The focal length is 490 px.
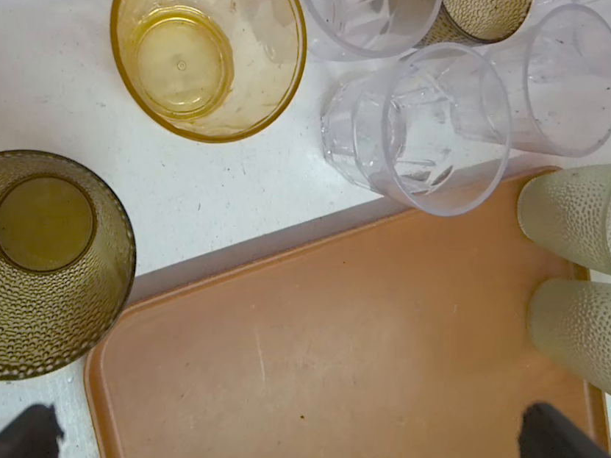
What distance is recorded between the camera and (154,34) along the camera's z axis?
26.4cm

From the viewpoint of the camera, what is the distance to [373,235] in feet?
1.130

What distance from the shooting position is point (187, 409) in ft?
1.006

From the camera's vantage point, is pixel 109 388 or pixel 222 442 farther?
pixel 222 442

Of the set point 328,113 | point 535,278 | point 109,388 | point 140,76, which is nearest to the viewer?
point 140,76

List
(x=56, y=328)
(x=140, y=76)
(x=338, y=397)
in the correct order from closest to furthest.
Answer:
(x=56, y=328) → (x=140, y=76) → (x=338, y=397)

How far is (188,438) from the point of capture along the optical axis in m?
0.309

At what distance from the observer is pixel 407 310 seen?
0.364 m

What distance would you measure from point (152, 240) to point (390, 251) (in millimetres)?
162

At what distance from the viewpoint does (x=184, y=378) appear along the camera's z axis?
0.303 meters

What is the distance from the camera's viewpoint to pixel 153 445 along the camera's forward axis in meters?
0.301

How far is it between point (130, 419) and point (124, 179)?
12.8 centimetres

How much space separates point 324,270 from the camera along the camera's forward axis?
1.089 feet

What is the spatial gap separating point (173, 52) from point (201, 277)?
124 mm

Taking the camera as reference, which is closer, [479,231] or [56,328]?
[56,328]

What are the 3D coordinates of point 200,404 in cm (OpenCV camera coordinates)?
(-6.3, 9.5, 30.9)

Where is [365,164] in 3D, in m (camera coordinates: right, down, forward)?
(0.032, -0.034, 0.267)

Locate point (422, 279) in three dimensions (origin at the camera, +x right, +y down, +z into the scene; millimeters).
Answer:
(83, 31, 366)

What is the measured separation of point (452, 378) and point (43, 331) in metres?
0.289

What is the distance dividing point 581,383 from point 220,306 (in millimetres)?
331

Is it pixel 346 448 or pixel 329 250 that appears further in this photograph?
pixel 346 448

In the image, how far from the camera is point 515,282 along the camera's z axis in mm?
405

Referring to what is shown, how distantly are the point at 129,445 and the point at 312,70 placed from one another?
0.769ft
